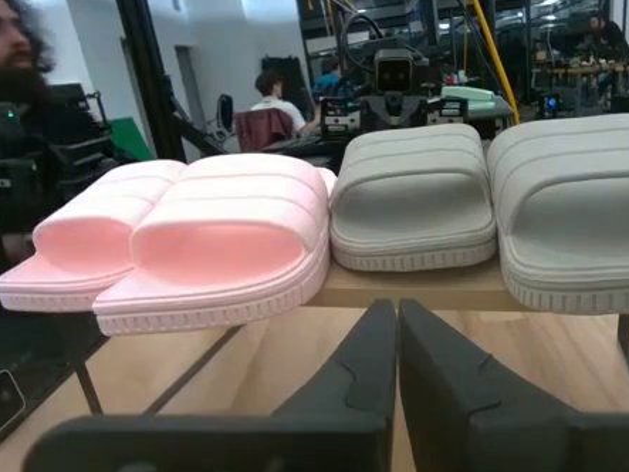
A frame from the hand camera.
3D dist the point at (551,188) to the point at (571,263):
5 cm
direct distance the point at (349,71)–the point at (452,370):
58 cm
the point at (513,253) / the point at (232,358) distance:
35 cm
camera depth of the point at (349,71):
60 cm
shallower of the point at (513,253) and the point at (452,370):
the point at (452,370)
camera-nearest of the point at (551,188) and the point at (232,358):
the point at (551,188)
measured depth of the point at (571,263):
16 cm
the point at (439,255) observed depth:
22 cm
